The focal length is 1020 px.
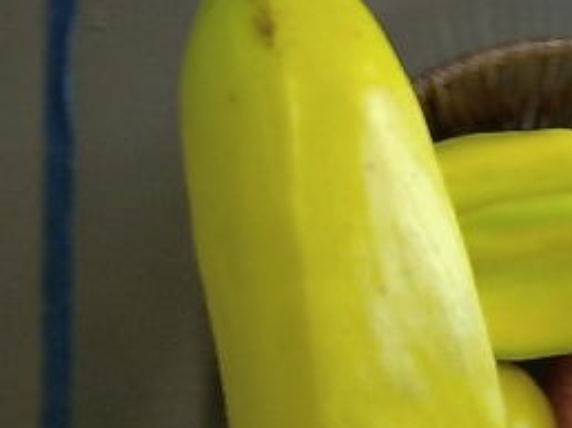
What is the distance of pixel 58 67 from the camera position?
0.34m

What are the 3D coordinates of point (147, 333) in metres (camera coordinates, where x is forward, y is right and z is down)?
(0.352, -0.047, 0.041)

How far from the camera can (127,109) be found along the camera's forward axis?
346 millimetres

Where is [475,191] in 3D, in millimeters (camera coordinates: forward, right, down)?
(308, 57, -7)

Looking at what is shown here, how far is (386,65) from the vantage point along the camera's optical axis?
0.20 metres

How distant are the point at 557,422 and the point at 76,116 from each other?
184 mm

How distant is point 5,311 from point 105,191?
0.169 ft

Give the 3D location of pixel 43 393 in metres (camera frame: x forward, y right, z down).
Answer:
(0.348, -0.081, 0.060)

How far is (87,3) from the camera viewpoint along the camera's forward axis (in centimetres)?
34.2

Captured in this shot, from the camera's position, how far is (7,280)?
344 mm

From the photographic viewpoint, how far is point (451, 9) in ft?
1.18

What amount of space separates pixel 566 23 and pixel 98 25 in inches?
6.55

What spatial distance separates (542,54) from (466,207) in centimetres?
5.7

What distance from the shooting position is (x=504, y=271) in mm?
298

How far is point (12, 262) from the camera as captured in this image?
344 millimetres

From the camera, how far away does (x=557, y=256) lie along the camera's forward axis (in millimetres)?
299
